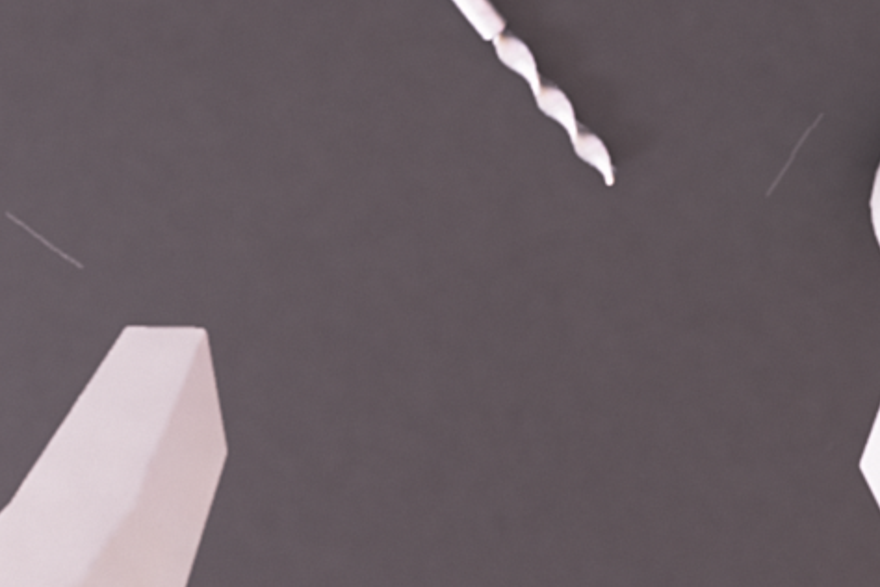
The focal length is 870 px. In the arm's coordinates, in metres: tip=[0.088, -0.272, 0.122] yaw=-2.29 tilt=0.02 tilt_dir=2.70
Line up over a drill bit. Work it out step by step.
Drill bit: pixel (485, 17)
Where the gripper would land: (511, 70)
Offset right in the picture ≈ -0.006 m
Offset up in the picture ≈ 0.012 m
Picture right, in the arm's axes = (cos(yaw), sin(yaw)) = (cos(-2.29), sin(-2.29)) = (-0.659, -0.752)
Picture up, in the arm's axes = (-sin(yaw), cos(yaw)) = (0.752, -0.659)
Move = offset right * picture right + offset up * picture up = -0.006 * (-0.659, -0.752) + 0.012 * (0.752, -0.659) = (0.013, -0.003) m
Goal = tip + move = (0.088, -0.272) + (0.013, -0.003) = (0.101, -0.275) m
Length of the move = sqrt(0.013^2 + (-0.003)^2) = 0.013 m
Lined up before moving (within 0.02 m)? 0.013 < 0.02, so yes
